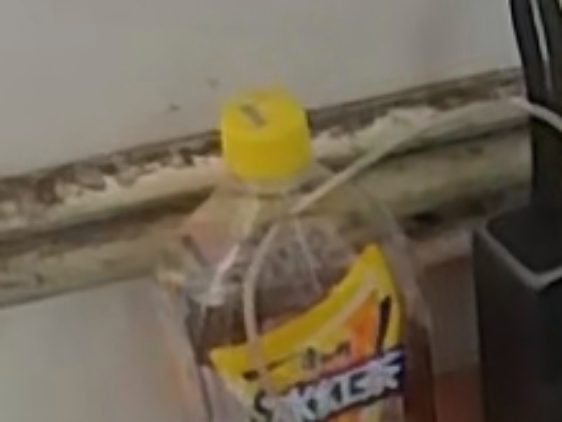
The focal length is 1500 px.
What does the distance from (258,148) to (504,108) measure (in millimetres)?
148

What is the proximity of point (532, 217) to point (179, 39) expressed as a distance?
0.545ft

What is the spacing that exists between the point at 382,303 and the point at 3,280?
155 millimetres

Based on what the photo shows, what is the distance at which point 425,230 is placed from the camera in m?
0.650

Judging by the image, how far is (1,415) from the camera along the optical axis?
68.7 cm

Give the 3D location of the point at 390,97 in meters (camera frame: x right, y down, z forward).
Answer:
(0.045, -0.047, 0.623)

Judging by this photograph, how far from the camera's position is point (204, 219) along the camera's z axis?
593 millimetres

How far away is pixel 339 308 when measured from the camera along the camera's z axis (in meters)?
0.545

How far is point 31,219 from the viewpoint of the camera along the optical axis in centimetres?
60.3

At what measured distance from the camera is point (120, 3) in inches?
24.88

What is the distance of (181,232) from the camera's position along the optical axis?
59.6cm

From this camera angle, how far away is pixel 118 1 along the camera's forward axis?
62.9 cm

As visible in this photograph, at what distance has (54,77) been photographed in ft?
2.106

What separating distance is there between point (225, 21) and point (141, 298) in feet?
0.397

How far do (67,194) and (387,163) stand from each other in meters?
0.128

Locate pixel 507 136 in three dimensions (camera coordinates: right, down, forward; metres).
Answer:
(0.096, -0.032, 0.636)

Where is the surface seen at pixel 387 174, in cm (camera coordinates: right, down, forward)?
(4.4, -1.5, 62.2)

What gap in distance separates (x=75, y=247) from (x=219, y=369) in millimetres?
96
